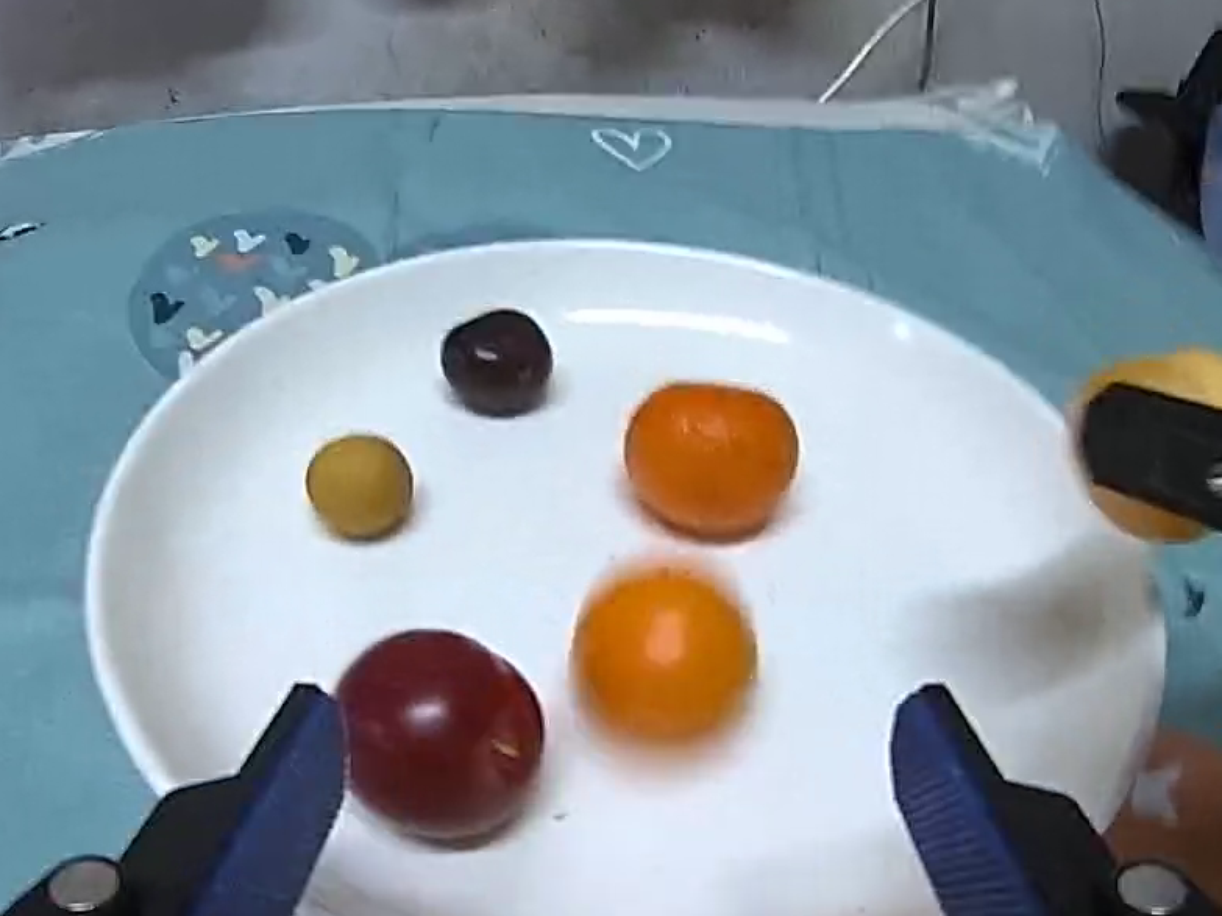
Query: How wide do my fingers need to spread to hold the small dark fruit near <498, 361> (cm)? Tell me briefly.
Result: Around 3 centimetres across.
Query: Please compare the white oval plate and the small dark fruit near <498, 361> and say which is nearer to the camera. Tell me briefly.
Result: The white oval plate, I think.
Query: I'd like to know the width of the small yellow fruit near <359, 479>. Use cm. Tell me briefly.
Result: About 3 centimetres across.
